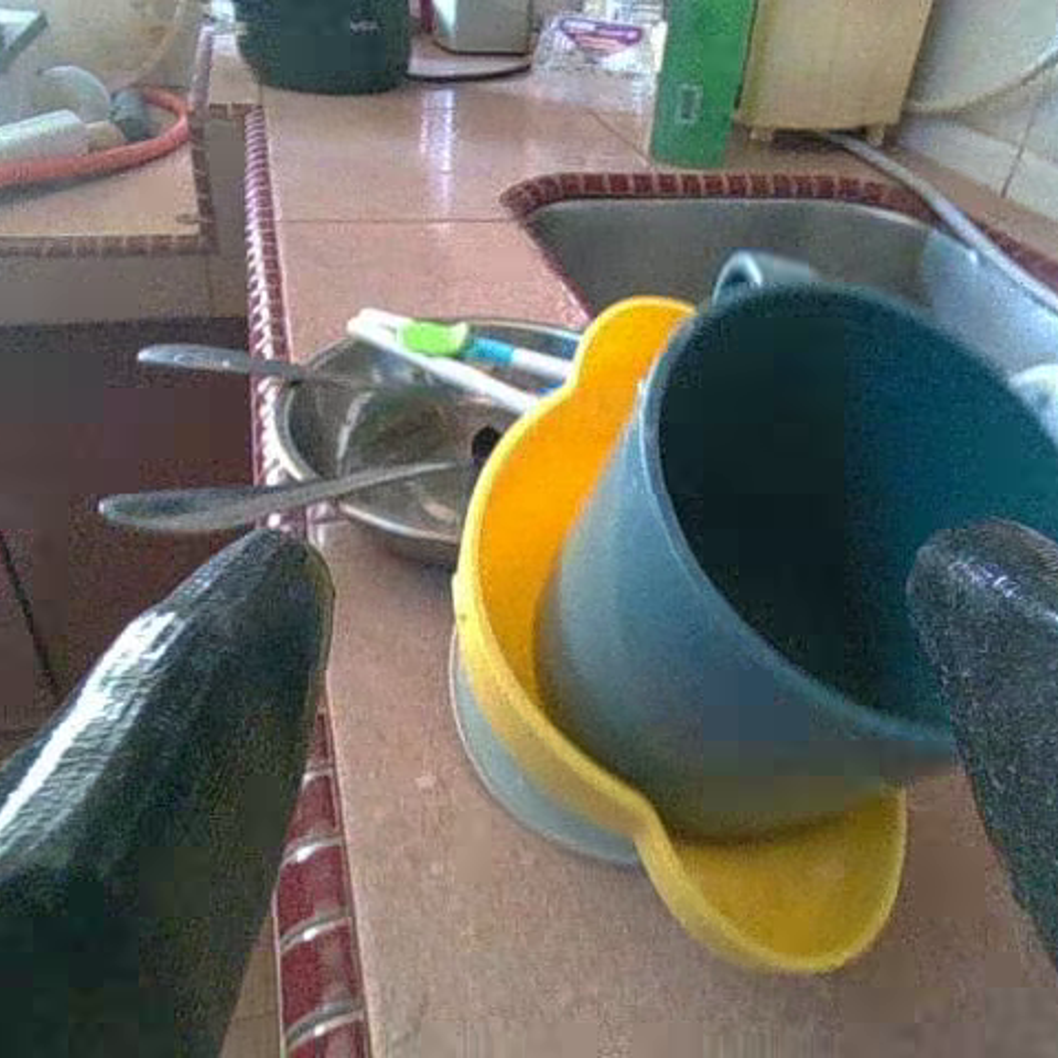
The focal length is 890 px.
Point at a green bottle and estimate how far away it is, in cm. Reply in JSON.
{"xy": [706, 38], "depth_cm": 61.0}
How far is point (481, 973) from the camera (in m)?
0.176
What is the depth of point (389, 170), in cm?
56.5
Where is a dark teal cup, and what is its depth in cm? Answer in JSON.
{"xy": [730, 660], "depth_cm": 12.3}
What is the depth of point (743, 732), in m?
0.131
